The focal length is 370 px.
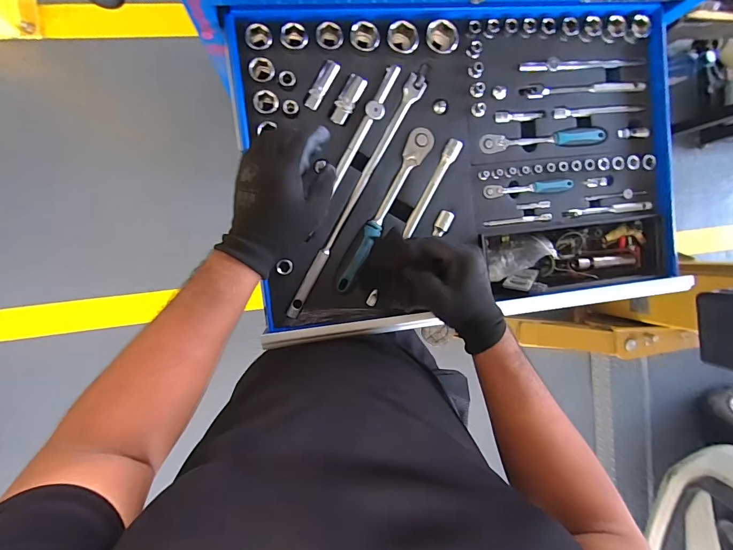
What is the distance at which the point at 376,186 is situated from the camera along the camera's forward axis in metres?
0.493

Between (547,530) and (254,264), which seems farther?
(254,264)

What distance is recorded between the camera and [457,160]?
0.506m

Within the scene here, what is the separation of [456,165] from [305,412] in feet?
1.236

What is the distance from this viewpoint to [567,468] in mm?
361

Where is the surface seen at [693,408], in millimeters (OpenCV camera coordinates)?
(1412, 577, 1596)

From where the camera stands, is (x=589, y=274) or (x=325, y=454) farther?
(x=589, y=274)

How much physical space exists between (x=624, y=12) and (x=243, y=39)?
1.767 feet

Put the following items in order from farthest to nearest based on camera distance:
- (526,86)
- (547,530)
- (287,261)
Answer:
(526,86)
(287,261)
(547,530)

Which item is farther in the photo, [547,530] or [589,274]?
[589,274]

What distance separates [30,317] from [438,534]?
191.8cm

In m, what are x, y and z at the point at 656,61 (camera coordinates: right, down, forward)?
(0.420, -0.309, 0.534)

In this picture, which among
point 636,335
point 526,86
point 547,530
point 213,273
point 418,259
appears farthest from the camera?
point 636,335

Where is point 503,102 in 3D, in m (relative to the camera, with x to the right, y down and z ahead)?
(0.191, -0.240, 0.514)

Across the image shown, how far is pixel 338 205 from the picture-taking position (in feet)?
1.597

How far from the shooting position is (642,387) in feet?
5.291

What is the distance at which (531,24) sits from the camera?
0.509 metres

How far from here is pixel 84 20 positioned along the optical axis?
1430 millimetres

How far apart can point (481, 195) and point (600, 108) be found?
0.220 metres

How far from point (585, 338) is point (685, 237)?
1012 millimetres

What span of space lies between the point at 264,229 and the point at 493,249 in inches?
13.33

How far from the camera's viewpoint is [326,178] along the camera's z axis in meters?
0.407

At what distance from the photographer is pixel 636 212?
55.4 centimetres
